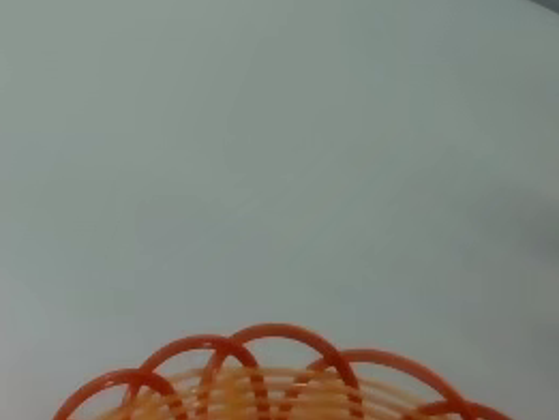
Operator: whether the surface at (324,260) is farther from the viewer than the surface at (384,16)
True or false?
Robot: false
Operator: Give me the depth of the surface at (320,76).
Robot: 24.9 inches
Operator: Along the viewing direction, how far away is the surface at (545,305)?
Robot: 20.5 inches
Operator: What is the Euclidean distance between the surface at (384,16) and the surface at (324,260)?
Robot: 10.6 inches
